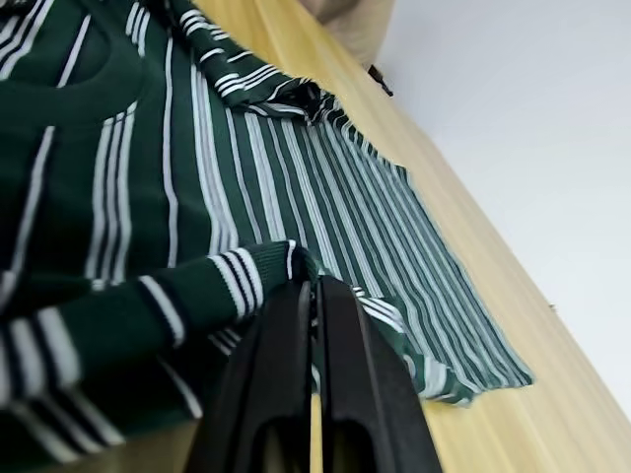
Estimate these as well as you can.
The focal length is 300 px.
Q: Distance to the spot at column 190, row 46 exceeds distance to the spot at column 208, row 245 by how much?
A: roughly 8.9 centimetres
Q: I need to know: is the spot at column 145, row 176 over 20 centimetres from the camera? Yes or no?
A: no
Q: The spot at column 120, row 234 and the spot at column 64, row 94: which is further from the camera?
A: the spot at column 64, row 94
